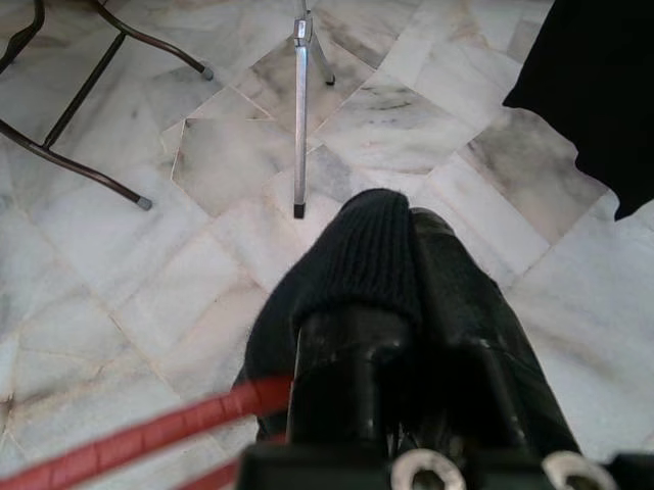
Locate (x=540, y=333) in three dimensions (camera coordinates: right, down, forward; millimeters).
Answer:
(413, 181, 791)

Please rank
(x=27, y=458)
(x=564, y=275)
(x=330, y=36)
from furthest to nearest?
(x=330, y=36)
(x=564, y=275)
(x=27, y=458)

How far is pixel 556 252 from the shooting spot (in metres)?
0.88

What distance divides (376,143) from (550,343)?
59.1cm

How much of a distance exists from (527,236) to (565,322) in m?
0.20

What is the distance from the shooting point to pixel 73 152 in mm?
1040

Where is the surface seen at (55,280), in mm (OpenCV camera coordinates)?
(-572, 87, 873)

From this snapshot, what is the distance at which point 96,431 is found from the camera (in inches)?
28.64

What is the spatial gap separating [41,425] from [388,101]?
1.05 m

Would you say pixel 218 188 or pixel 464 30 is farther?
pixel 464 30

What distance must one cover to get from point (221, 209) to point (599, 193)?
870mm

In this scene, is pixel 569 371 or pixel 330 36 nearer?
pixel 569 371

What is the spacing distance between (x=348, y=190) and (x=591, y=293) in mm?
549

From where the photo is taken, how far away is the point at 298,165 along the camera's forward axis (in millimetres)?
877

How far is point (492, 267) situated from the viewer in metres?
0.86

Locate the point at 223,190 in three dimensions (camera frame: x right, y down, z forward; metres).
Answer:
(-0.240, -0.115, 0.969)

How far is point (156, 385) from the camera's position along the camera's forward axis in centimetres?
76.4

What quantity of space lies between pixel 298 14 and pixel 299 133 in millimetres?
217

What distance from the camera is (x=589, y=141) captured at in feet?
2.84

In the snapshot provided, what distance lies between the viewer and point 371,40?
125.0cm

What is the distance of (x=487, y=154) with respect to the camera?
101.1cm

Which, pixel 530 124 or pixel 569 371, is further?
pixel 530 124

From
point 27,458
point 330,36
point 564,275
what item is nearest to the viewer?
point 27,458
